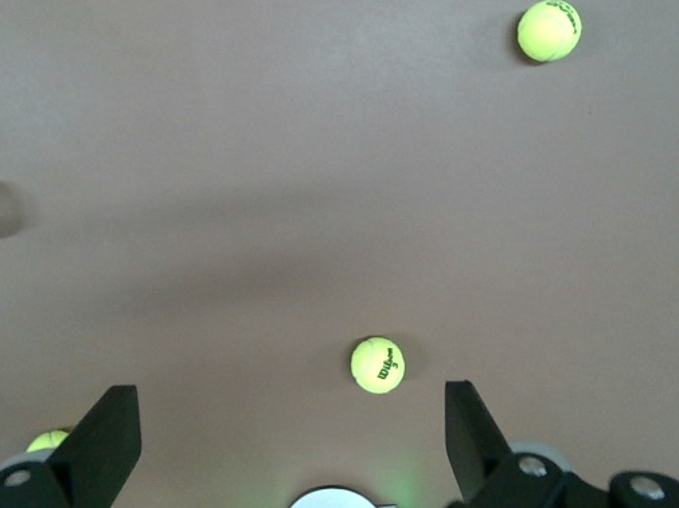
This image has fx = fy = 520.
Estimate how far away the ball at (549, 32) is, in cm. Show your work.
Physical size ≈ 6.4 cm
Edge pixels: (536, 5), (562, 56)
Size in pixels = √((562 - 536)² + (56 - 5)²) = 57 px
Distance = focal length · physical size / size in pixels = 520 · 6.4 / 57 = 58.4 cm
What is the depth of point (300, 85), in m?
0.64
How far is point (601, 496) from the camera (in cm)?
10.2
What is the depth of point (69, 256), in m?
0.69
